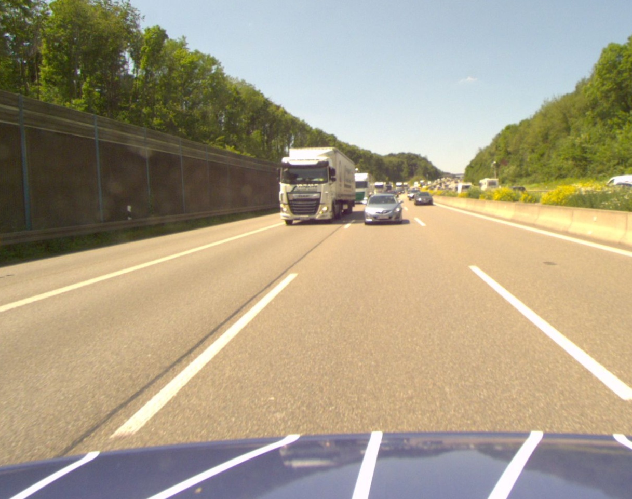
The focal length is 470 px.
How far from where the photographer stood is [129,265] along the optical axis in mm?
12855

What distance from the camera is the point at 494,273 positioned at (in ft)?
29.1

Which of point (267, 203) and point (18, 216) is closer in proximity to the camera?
point (18, 216)

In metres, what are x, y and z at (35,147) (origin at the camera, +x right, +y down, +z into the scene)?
(-9.16, -3.51, 16.86)

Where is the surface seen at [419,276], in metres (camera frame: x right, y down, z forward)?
(2.04, 0.49, 8.96)

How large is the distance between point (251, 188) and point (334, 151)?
16.5 meters

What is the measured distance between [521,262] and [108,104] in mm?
76092

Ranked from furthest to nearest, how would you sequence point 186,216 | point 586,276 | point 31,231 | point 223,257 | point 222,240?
point 186,216 > point 222,240 > point 31,231 > point 223,257 > point 586,276

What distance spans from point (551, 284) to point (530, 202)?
16.3 metres

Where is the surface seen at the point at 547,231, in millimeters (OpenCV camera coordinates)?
(8335, -640, 15962)

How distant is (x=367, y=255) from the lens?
40.7ft

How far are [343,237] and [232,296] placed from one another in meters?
9.63

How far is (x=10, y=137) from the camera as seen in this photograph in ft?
52.0

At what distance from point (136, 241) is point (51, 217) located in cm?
294

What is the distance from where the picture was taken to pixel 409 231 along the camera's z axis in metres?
18.4

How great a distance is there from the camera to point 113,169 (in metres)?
21.3

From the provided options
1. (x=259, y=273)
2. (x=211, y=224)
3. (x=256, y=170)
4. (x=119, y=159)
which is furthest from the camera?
(x=256, y=170)

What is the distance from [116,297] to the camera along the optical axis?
28.6 ft

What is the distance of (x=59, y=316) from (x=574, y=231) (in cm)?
1360

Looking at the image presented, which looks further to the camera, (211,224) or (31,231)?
(211,224)

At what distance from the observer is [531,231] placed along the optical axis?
53.6 feet

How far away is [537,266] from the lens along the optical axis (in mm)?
9422

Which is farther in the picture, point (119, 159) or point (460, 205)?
point (460, 205)
